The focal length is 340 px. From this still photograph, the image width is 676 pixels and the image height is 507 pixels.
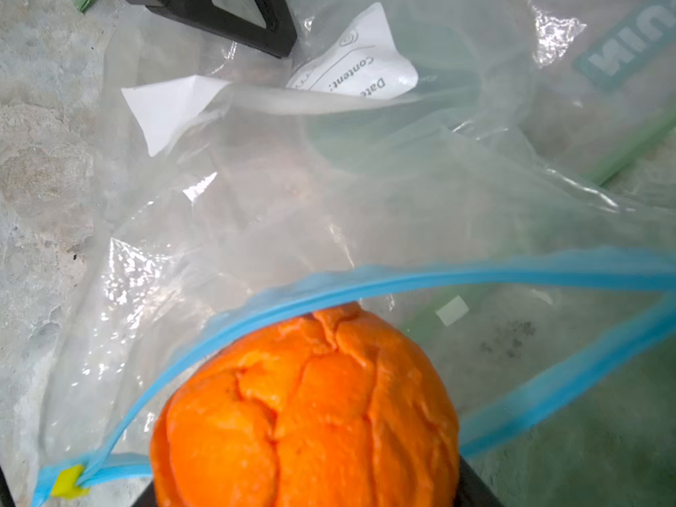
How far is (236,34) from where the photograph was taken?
18.3 centimetres

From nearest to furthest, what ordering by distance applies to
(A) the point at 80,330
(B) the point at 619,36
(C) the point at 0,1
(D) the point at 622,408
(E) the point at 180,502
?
(E) the point at 180,502
(D) the point at 622,408
(A) the point at 80,330
(B) the point at 619,36
(C) the point at 0,1

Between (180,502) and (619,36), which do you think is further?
(619,36)

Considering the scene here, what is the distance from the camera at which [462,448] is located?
161 millimetres

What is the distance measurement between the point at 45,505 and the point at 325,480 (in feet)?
0.685

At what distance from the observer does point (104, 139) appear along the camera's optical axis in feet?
0.719

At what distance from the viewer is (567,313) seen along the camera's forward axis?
0.589 ft

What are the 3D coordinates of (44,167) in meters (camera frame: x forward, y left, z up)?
(0.217, 0.198, 0.054)

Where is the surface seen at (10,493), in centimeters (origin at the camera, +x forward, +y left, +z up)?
(16.9, 17.9, -12.2)

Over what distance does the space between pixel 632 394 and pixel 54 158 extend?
0.352 metres

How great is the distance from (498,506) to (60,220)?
0.260m

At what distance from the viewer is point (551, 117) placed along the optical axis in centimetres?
20.2

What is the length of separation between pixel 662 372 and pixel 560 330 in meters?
0.045

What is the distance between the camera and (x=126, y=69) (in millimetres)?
231

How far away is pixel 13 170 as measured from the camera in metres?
0.218

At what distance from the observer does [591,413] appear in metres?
0.168

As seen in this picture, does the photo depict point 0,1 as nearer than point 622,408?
No

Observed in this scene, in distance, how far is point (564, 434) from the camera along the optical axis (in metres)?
0.167

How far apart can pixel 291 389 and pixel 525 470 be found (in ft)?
0.497

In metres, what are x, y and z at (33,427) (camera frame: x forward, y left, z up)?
(0.177, 0.172, -0.091)

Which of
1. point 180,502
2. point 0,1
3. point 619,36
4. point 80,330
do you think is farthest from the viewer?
point 0,1

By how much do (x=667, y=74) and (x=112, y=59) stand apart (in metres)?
0.340
